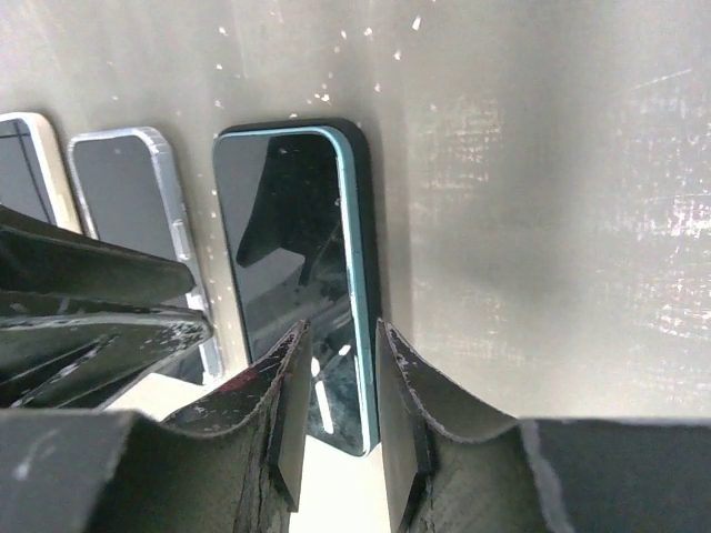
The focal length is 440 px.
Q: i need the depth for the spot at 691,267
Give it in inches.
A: 5.2 inches
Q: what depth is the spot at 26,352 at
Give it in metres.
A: 0.139 metres
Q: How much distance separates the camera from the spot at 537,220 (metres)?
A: 0.148 metres
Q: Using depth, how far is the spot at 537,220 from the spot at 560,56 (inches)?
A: 2.0 inches
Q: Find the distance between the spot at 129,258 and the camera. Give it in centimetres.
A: 18.0 centimetres
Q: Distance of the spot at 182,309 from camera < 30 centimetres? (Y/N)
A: Y
